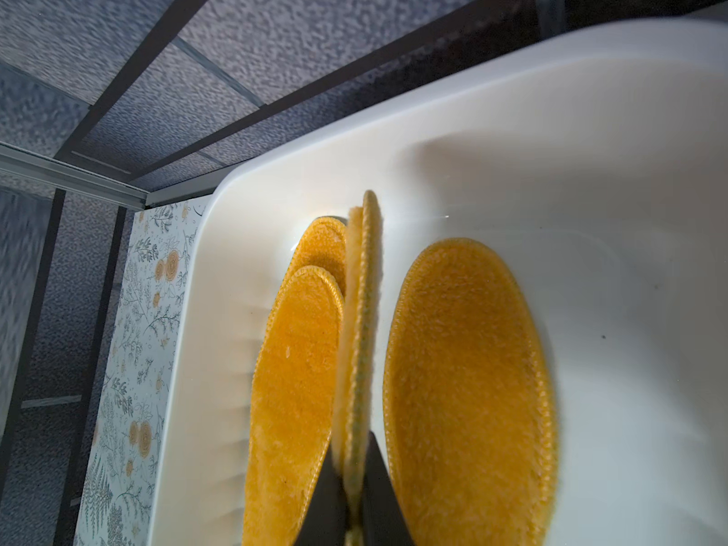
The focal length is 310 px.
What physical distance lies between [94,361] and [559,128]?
0.712 m

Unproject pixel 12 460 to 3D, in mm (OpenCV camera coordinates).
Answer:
(-544, 270, 442)

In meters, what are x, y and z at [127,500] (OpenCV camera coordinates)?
(-0.299, 0.267, 0.368)

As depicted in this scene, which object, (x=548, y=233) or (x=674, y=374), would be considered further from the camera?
(x=548, y=233)

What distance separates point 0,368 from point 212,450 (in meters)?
0.498

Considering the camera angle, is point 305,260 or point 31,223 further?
point 31,223

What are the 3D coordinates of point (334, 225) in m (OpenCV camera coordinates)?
(-0.020, -0.029, 0.202)

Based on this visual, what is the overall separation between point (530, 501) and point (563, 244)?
0.096 metres

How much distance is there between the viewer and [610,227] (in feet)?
0.416

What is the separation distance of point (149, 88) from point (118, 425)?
0.423 m

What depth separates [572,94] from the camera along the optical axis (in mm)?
94

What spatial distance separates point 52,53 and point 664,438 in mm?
416

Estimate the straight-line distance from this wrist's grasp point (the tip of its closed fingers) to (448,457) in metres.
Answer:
0.054

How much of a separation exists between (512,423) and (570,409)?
25 millimetres

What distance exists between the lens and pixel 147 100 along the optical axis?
0.265 m

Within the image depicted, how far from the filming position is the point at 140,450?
36.7 cm

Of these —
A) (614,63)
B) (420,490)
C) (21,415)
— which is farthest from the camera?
(21,415)

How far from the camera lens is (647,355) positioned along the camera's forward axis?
117mm

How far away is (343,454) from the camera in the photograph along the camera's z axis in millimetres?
75

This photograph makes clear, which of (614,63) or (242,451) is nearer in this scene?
(614,63)

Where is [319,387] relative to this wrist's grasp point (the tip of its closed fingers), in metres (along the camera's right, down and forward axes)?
(-0.023, 0.013, 0.089)

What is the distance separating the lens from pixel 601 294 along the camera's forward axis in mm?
127

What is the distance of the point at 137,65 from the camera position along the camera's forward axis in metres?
0.223

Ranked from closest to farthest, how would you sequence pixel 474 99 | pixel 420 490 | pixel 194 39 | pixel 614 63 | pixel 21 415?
pixel 614 63, pixel 474 99, pixel 420 490, pixel 194 39, pixel 21 415

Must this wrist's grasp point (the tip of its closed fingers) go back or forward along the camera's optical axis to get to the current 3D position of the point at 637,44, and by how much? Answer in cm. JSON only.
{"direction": "back", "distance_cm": 1.8}

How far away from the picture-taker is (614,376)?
12.0 centimetres

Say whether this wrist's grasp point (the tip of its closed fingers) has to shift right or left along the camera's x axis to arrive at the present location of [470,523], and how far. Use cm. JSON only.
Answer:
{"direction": "right", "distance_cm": 4.5}
